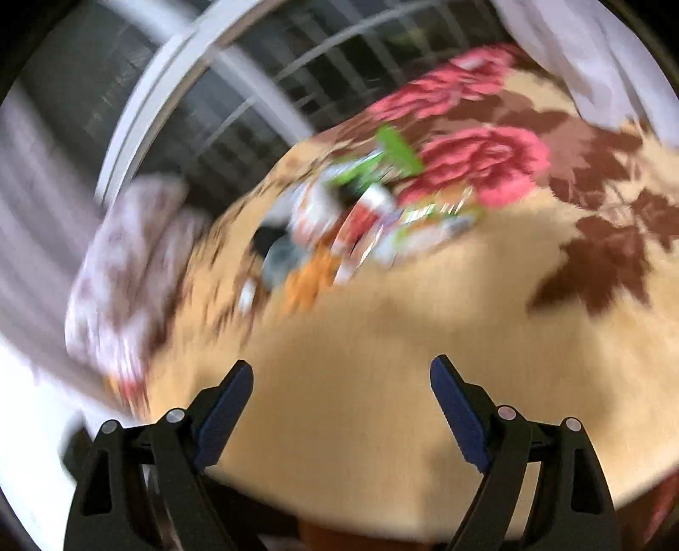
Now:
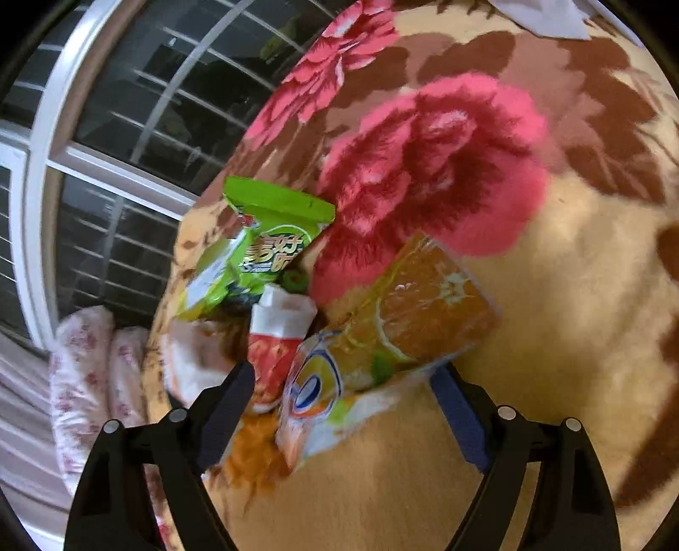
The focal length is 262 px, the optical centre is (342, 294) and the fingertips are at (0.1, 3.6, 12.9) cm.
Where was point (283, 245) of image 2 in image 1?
[393, 169]
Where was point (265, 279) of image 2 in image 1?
[376, 181]
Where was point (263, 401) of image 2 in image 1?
[343, 240]
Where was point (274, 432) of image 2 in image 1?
[339, 261]
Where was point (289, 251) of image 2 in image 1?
[394, 175]
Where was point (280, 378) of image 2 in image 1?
[361, 231]
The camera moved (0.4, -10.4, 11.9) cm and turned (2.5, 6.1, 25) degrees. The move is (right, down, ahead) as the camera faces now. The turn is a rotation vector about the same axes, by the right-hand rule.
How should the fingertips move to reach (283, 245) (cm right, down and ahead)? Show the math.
Same point in image 1: (393, 169)
Lens distortion: too large to triangulate
Estimated depth ~ 15.5 cm
Right of the camera = (x - centre x) * depth / focal length = (283 - 342) * 15.5 / 262 = -3.5 cm
Down from the camera = (y - centre y) * depth / focal length = (245 - 294) * 15.5 / 262 = -2.9 cm
From the fingertips = (right, down, depth) - fingertips = (-3.5, -2.9, 15.5) - (0.1, 3.6, 12.9) = (-3.6, -6.5, 2.6) cm
If I closed now, would that point be between the fingertips? no
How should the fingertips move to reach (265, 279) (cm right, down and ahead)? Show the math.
Same point in image 1: (376, 181)
Lens distortion: too large to triangulate
Estimated depth ~ 16.1 cm
Right of the camera ~ -4.9 cm
Down from the camera ~ -1.0 cm
From the fingertips = (right, down, depth) - fingertips = (-4.9, -1.0, 16.1) - (0.1, 3.6, 12.9) = (-5.0, -4.6, 3.2) cm
If I closed now, would that point be between the fingertips? no
